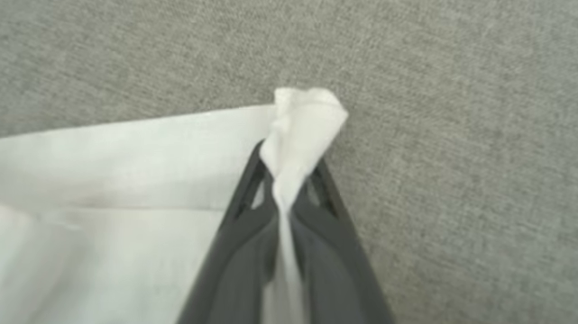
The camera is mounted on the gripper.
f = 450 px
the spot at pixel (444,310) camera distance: 11.0 centimeters
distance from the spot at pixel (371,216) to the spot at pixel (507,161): 3.9 centimeters
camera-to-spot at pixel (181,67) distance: 12.0 centimeters
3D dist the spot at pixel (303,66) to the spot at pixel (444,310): 7.0 centimeters
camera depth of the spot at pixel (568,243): 11.4 centimeters
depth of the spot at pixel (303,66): 12.2 centimeters
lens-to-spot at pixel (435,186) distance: 11.6 centimeters
